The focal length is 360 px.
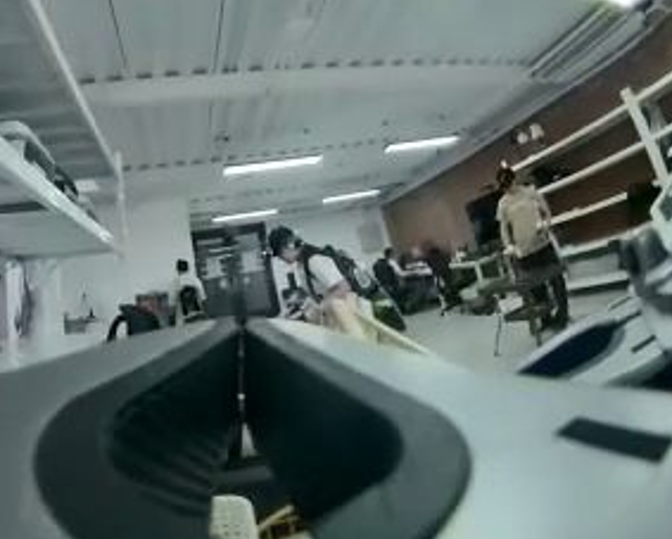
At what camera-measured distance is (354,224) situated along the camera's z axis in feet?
18.50

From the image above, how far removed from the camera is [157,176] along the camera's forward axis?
4.04m

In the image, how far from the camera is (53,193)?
668mm

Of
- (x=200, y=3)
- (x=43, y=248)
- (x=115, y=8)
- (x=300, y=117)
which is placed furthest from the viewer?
(x=300, y=117)

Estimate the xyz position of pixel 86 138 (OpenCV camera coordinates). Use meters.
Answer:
(-1.000, -0.478, 1.145)

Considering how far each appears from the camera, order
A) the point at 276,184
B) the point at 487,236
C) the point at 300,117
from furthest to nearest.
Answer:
the point at 487,236 > the point at 276,184 > the point at 300,117

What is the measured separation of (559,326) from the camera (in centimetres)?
355.1

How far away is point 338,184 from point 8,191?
475.0 centimetres

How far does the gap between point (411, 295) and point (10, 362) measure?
5734 mm

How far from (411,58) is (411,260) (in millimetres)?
3361

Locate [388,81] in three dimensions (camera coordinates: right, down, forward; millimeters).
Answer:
(557, -1694, 3069)

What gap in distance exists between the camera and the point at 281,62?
257.4cm

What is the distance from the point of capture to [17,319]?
1409 mm

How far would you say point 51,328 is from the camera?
155.2cm

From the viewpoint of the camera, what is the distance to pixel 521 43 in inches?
130.62

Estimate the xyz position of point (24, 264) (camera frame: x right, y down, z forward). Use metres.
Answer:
(-1.547, 0.090, 1.438)

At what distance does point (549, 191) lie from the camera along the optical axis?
456.3 centimetres

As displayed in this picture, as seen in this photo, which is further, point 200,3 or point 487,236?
point 487,236

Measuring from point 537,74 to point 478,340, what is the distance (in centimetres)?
312.0

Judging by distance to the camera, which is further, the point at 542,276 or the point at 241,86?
the point at 542,276

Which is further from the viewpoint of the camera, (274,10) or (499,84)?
(499,84)

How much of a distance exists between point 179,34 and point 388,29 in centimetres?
170.8

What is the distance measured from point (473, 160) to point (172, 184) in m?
4.41
